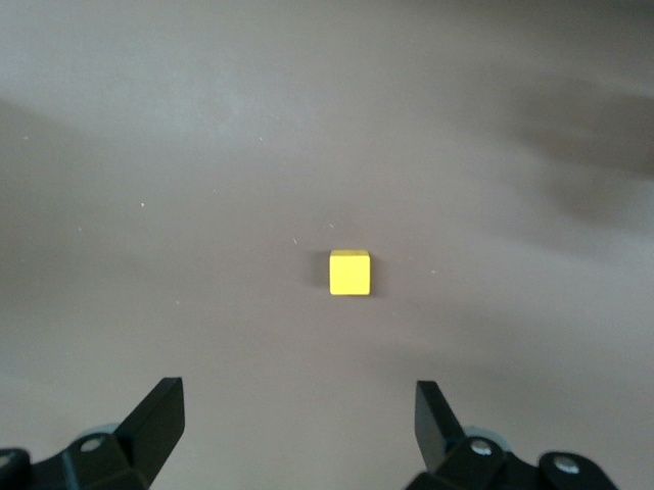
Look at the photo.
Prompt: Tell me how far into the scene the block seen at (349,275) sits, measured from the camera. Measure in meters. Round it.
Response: I'd say 0.49 meters.

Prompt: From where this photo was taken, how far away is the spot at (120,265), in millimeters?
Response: Estimated at 567 millimeters.

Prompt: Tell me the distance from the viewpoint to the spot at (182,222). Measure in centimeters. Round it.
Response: I'd say 55 centimeters.

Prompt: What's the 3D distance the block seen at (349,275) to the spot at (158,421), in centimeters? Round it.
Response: About 38 centimeters, straight-line.

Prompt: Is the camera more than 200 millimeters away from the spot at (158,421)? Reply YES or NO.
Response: NO

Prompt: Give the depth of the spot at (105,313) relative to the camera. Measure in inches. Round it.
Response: The camera is 23 inches from the spot at (105,313).

